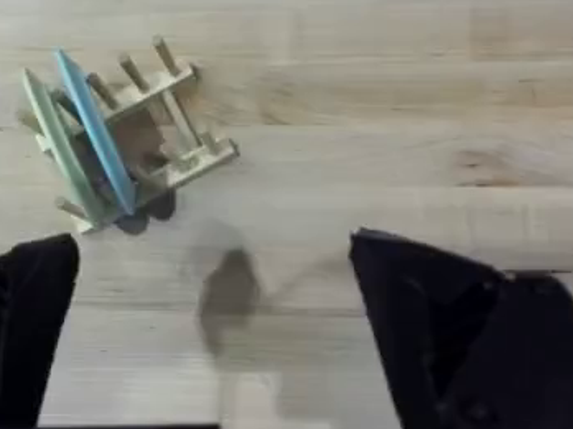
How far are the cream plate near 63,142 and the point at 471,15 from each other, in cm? 30.4 cm.
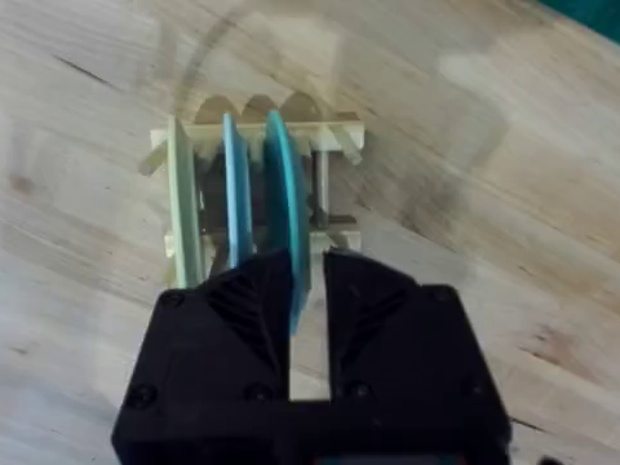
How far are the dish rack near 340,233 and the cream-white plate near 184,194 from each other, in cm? 12.4 cm.
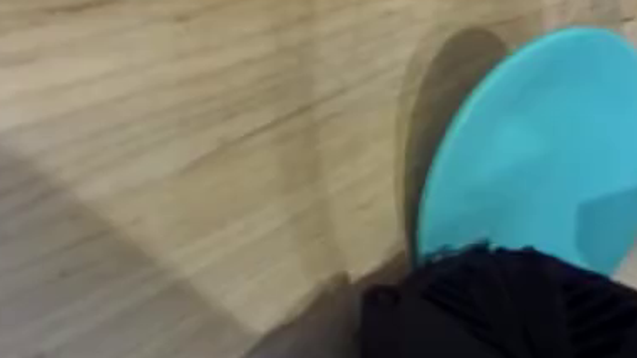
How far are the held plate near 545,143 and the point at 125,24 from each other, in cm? 13.9 cm.
